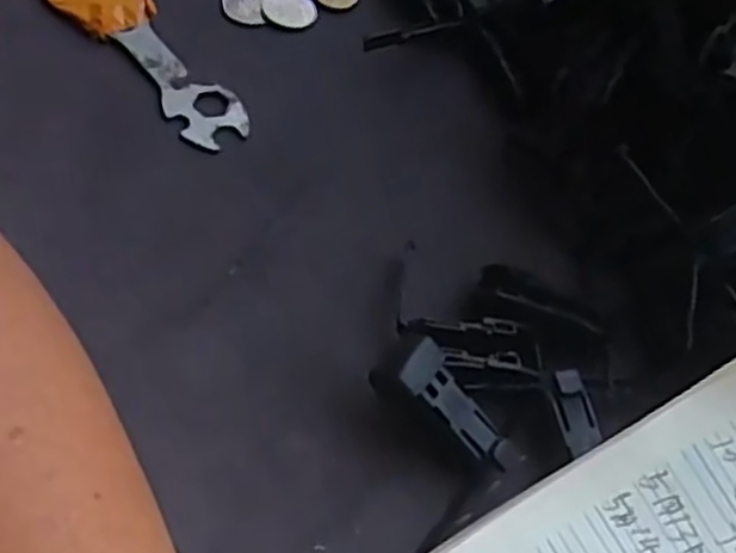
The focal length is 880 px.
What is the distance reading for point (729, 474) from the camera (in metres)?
0.26

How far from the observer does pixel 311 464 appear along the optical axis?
0.900 feet

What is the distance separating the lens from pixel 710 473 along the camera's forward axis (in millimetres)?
256

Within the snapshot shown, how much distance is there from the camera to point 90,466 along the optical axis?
20.2 centimetres

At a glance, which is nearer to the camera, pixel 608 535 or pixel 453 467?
pixel 608 535

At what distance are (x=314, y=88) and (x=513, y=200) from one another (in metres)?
0.10

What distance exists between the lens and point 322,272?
12.43 inches

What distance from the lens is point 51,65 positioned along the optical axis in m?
0.34

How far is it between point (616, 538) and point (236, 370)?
127 millimetres

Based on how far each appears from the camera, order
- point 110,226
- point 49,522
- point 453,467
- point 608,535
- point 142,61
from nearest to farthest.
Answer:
point 49,522, point 608,535, point 453,467, point 110,226, point 142,61

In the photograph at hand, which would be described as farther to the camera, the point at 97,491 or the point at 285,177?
the point at 285,177

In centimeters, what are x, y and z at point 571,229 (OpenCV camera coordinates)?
(7.3, -1.7, 32.0)

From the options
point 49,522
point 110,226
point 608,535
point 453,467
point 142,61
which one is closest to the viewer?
point 49,522

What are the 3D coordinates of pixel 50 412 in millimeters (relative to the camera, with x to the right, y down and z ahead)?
(-75, 32, 205)

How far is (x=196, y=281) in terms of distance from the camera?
0.994ft

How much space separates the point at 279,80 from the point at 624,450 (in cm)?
20.4

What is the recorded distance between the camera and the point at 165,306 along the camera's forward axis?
296mm

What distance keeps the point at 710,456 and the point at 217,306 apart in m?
0.16

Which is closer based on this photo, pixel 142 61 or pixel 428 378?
pixel 428 378

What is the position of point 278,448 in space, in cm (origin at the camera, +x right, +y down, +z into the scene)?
(-2.8, 5.4, 27.6)

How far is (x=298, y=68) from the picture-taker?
1.216ft

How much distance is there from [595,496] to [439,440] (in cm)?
5.5

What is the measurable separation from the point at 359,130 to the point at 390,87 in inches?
1.16
